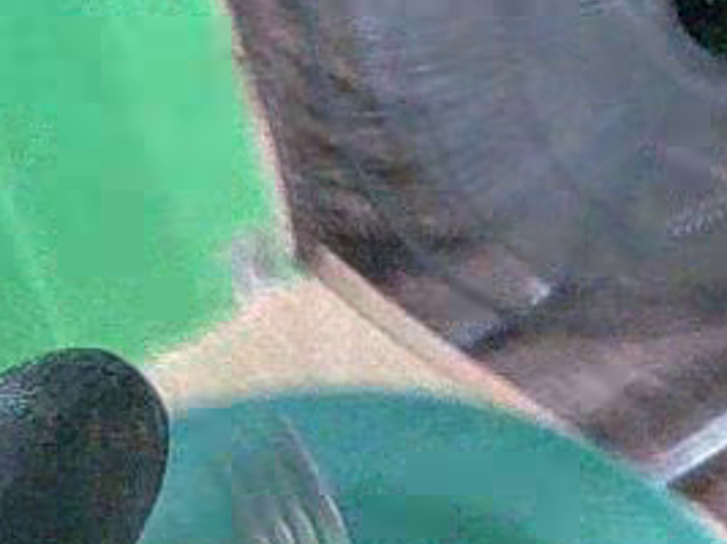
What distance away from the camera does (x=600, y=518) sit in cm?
22.7

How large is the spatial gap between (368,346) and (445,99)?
21.7 centimetres

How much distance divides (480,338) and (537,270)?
182 mm

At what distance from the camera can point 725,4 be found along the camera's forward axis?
21.81 inches

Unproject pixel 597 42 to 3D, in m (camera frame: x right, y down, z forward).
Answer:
(0.116, -0.113, 0.548)

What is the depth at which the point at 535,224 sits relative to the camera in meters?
0.590

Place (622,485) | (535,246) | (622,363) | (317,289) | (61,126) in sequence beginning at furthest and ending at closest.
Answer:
(622,363) → (535,246) → (317,289) → (61,126) → (622,485)

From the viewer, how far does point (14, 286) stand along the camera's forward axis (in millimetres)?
354

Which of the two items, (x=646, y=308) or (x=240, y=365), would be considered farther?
(x=646, y=308)

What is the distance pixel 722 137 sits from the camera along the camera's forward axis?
23.50 inches

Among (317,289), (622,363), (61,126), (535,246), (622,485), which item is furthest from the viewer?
(622,363)

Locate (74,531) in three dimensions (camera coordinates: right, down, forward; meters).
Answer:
(-0.021, 0.019, 0.082)

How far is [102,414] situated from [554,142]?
49.8 centimetres

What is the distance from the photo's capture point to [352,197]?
715 mm

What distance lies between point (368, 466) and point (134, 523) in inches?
6.99

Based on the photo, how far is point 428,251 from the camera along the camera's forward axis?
2.445 feet

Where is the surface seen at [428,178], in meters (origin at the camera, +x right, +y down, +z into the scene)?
(0.034, -0.048, 0.576)

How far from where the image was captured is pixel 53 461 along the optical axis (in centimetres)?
8.0

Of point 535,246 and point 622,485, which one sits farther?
point 535,246

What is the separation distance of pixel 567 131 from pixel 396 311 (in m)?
0.223

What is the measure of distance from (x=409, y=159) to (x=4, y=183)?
268mm

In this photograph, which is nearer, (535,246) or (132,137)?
(132,137)

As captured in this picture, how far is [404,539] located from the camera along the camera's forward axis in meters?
0.258
